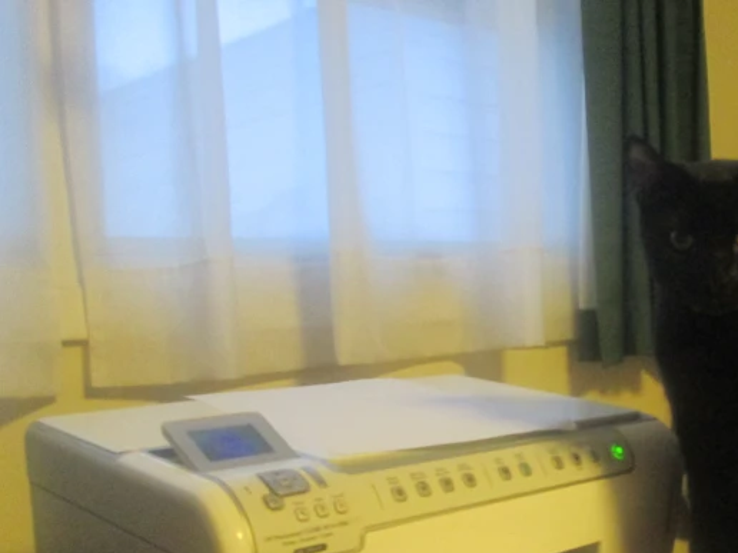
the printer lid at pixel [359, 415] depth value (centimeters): 117
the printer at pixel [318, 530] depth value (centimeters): 100
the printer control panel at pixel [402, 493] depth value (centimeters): 105
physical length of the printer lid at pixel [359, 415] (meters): 0.46
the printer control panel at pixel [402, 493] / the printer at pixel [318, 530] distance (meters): 0.07
